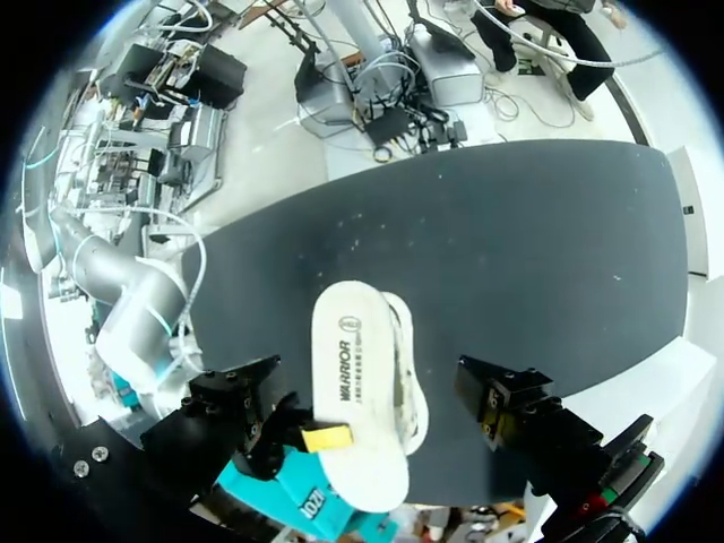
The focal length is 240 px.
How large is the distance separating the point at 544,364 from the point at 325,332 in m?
0.30

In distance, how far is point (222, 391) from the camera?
60 mm

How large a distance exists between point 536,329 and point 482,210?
0.571 ft

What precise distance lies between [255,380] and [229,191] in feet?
5.76

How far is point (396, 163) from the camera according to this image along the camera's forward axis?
0.988 ft

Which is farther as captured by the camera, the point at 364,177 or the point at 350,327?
the point at 364,177

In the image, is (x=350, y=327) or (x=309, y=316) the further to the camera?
(x=309, y=316)

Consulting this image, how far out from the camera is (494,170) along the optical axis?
25.7cm

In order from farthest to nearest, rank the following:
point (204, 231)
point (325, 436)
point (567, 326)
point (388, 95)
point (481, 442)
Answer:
point (204, 231) → point (388, 95) → point (481, 442) → point (567, 326) → point (325, 436)

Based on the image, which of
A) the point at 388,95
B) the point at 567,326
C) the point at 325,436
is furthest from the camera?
the point at 388,95

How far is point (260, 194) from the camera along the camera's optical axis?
128.9cm

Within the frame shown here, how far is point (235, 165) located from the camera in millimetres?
1366

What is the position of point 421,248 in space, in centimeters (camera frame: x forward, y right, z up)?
(30.3, 6.8, 3.9)

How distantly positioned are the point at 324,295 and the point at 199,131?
76.41 inches

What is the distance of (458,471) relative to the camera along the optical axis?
1.025 ft

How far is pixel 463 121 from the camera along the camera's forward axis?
2.547ft

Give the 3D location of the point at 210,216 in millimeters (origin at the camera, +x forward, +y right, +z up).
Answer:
(1499, -1208, 471)

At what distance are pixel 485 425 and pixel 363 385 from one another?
0.365ft

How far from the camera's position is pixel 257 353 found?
43.4 centimetres

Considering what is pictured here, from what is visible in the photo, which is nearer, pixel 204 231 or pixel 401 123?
pixel 401 123

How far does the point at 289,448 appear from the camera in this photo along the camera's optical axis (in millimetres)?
296

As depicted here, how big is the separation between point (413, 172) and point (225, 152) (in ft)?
5.90

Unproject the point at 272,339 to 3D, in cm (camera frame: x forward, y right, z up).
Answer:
(41.2, -18.1, -11.5)
